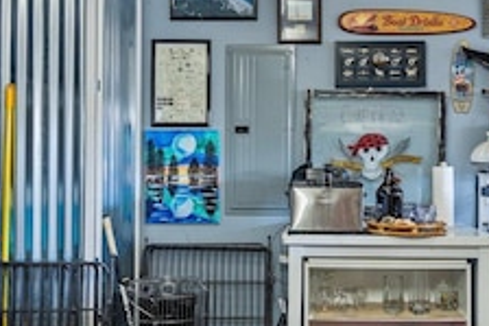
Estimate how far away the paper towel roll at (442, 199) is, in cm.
298.2
